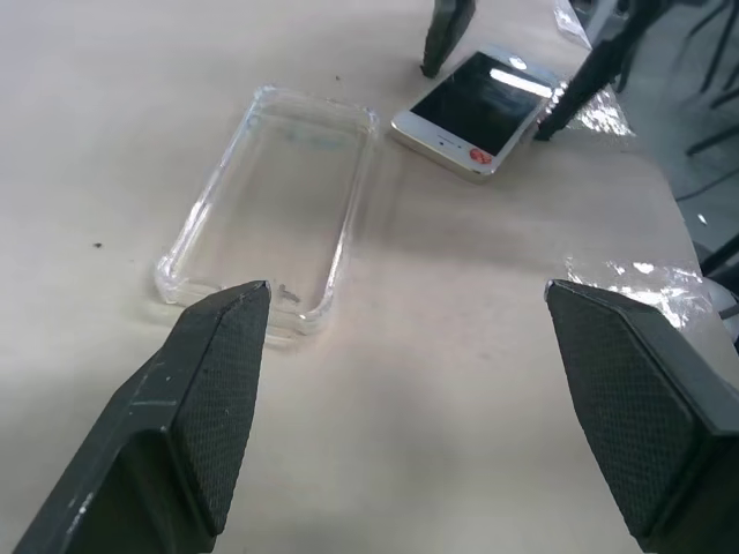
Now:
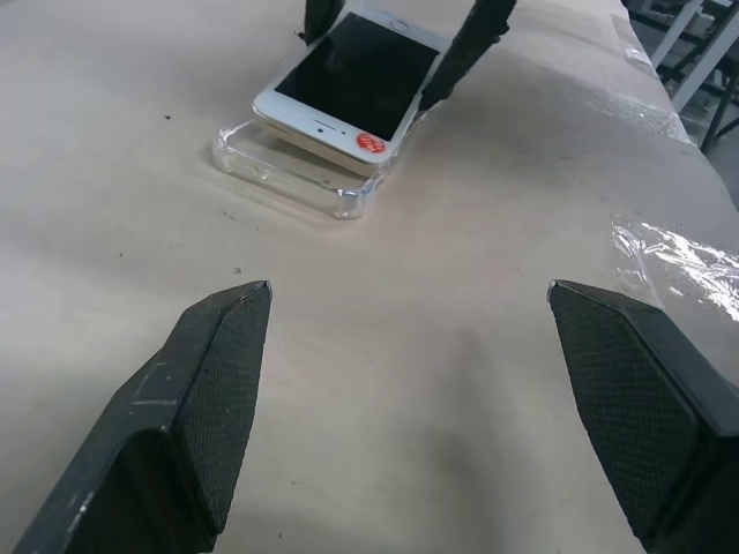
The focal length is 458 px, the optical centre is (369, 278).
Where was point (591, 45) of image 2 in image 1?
[522, 20]
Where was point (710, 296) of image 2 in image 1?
hidden
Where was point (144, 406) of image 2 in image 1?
on the gripper
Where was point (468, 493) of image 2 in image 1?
out of view
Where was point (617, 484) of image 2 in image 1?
on the gripper
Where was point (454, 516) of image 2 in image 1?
out of view
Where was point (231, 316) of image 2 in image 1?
on the gripper
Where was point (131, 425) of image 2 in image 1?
on the gripper
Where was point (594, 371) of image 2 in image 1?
on the gripper
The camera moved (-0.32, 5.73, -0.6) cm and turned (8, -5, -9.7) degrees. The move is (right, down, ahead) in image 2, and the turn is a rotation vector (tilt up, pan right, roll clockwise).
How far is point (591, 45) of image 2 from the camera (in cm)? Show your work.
Match in image 1: (522, 20)
Lens distortion: small
Corrected for the turn = (522, 20) rotated by (-8, 5, 9.7) degrees = (592, 122)
Parallax in y = 122 - 45 = 77 px
Pixels from centre = 122 - 278 = -156 px
Depth = (focal length * move down - pixels from centre * move ahead) / parallax = (458 * 5.73 - (-156) * (-0.6)) / 77 = (2624.34 - 93.6) / 77 = 2530.74 / 77 = 32.9 cm
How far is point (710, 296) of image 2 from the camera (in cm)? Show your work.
Match in image 1: hidden, so can't triangulate
Depth ≈ 16.7 cm
